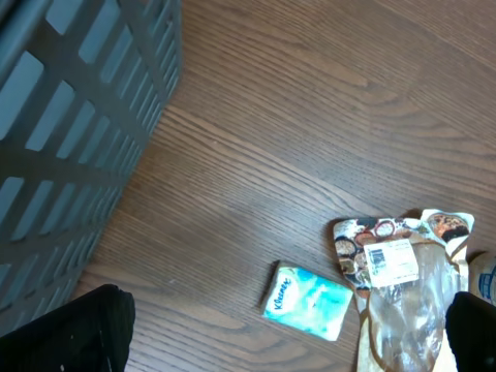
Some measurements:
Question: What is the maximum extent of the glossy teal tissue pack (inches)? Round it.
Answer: 3

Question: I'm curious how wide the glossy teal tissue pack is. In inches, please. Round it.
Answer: 2

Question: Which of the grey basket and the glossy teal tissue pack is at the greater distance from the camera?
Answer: glossy teal tissue pack

